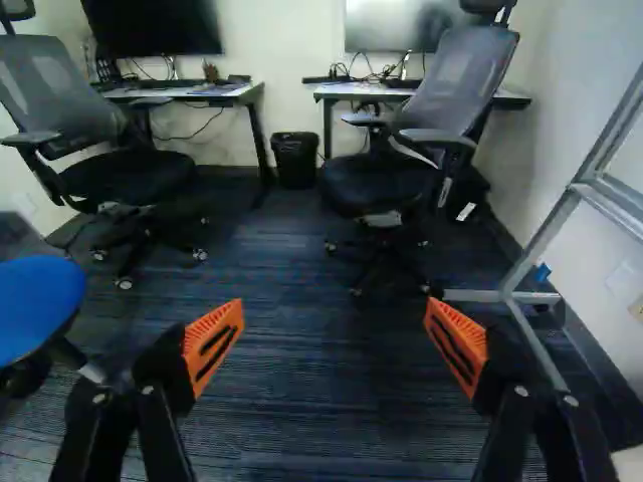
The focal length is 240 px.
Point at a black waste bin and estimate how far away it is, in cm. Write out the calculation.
Position in the image: (293, 148)
Endpoints: (294, 132), (294, 188)
Size in the image = 188 - 132 = 56 px
Actual size ~ 44.2 cm
Depth = focal length * actual size / size in the image = 240 * 44.2 / 56 = 189.4 cm
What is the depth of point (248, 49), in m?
1.660
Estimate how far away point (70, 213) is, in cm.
161.2
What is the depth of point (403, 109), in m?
1.104
